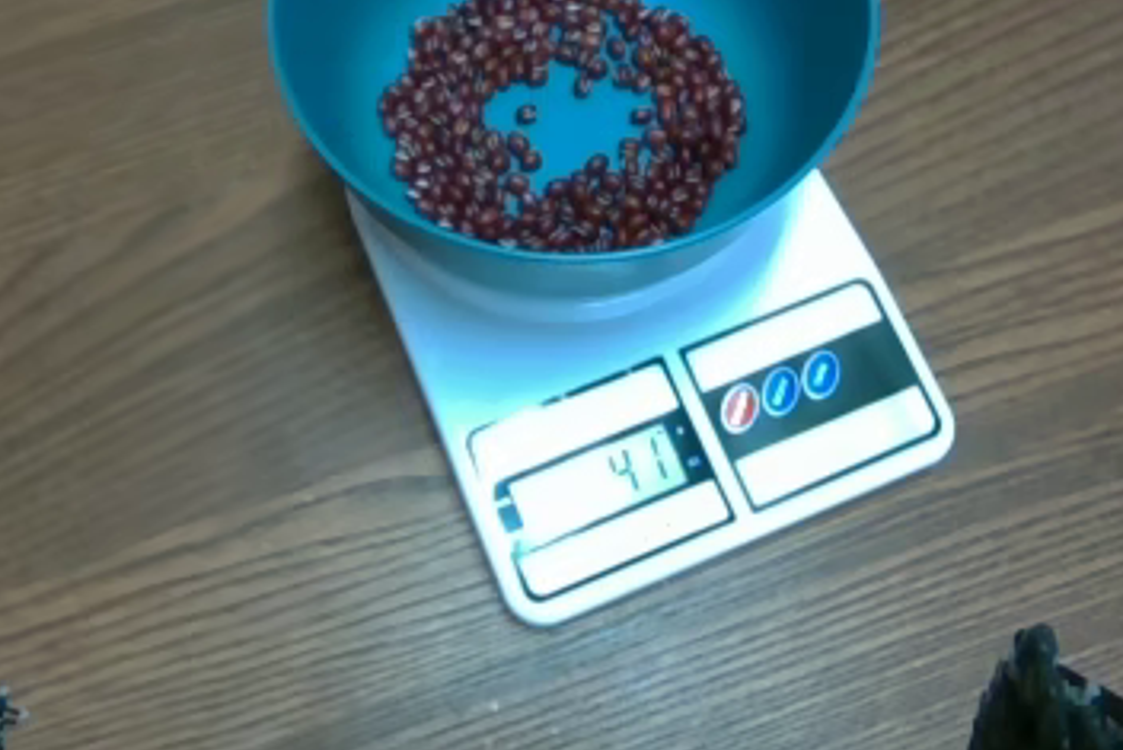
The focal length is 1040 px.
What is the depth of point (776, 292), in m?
0.336
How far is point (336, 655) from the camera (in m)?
0.317
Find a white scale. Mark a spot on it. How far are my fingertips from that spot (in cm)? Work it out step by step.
Where the fingertips would meet: pixel (491, 704), depth ≈ 9.5 cm
White scale: pixel (665, 416), depth ≈ 32.4 cm
Ahead = object depth − fingertip depth = 32.4 − 9.5 = 22.9 cm
Right of the fingertips ≈ 5.2 cm
Down from the fingertips ≈ -0.9 cm
Distance = √(ahead² + right² + down²) = √(22.9² + 5.2² + (-0.9)²) = 23.5 cm
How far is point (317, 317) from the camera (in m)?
0.361
